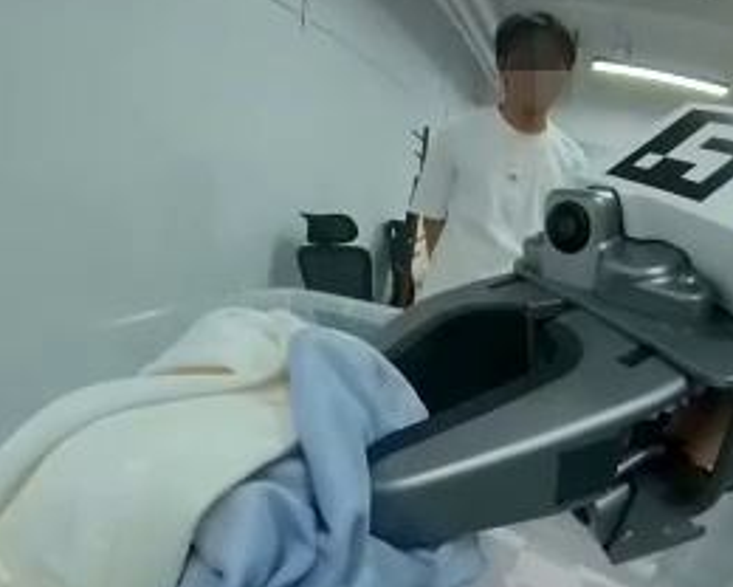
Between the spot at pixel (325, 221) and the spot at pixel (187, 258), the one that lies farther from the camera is the spot at pixel (325, 221).
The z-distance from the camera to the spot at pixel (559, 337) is 0.14 m.
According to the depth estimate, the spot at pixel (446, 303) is 0.19 m from the camera.
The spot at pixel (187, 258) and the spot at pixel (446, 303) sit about 1.65 m from each other.
